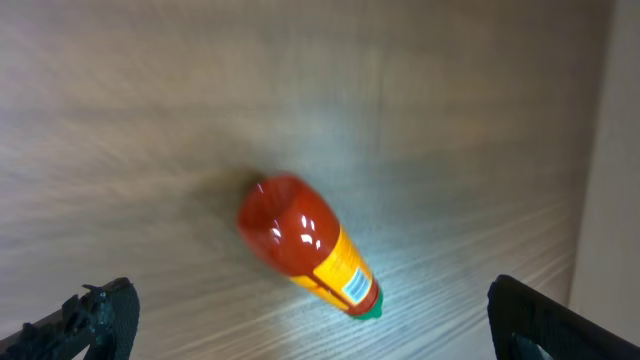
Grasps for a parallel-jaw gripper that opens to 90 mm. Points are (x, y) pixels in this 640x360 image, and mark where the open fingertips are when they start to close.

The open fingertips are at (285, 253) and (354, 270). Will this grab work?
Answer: No

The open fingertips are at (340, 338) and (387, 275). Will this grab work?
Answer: No

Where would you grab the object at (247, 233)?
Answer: [[292, 297], [350, 230]]

